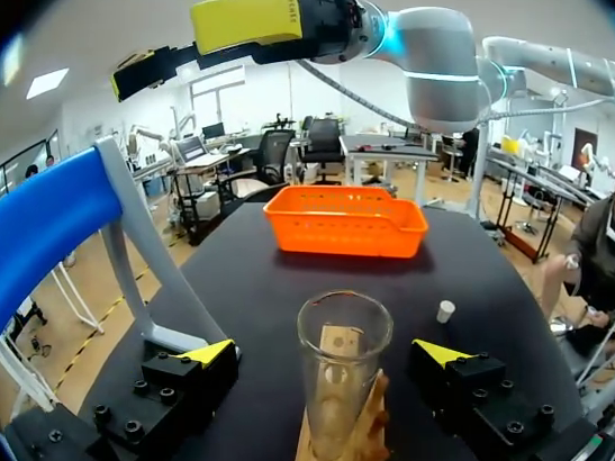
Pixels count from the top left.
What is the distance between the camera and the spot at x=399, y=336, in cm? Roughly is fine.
The depth is 26 cm.
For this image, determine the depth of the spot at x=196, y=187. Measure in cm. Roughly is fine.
It's roughly 261 cm from the lens.
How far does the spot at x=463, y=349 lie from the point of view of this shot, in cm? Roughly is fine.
Somewhere near 23 cm.
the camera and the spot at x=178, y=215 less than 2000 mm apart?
No
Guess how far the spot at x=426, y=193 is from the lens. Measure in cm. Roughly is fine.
I'd estimate 303 cm.
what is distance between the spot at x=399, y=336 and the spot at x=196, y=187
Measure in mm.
Looks like 2839 mm.
